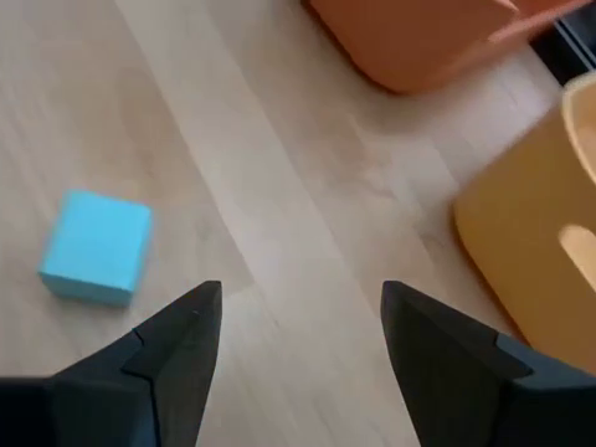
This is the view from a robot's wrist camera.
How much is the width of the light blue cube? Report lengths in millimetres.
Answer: Around 29 mm.
